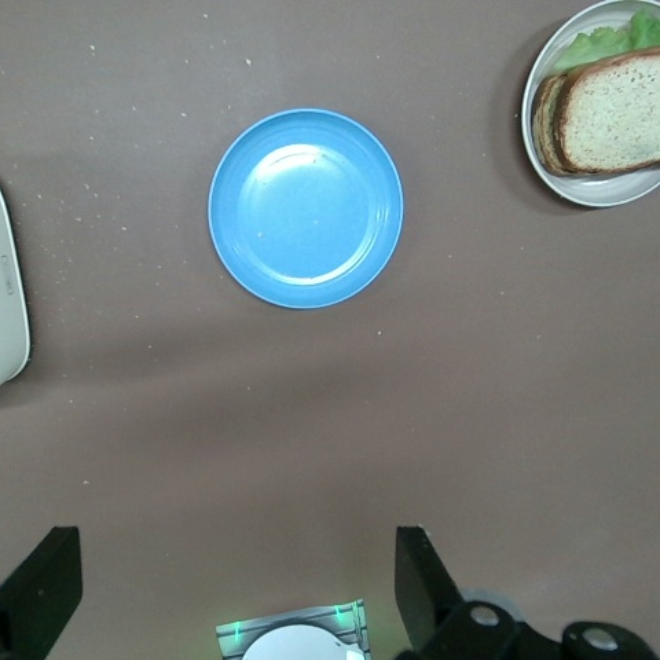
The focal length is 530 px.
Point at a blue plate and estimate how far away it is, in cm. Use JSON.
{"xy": [307, 198], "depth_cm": 55.2}
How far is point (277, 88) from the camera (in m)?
0.53
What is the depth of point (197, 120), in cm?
53.0
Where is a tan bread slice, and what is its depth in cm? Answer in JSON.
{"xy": [631, 109], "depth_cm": 53.0}
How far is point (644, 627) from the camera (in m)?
0.75
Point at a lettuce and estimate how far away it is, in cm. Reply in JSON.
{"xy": [646, 30], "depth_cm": 52.8}
